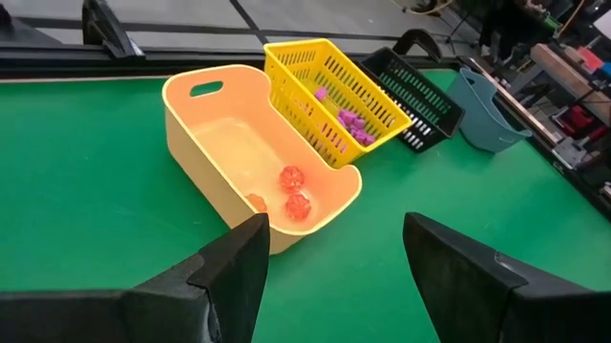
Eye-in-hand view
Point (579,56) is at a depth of one hundred eighty-two centimetres.
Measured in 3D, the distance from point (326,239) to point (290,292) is six centimetres.
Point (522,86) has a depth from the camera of one hundred ninety-two centimetres.
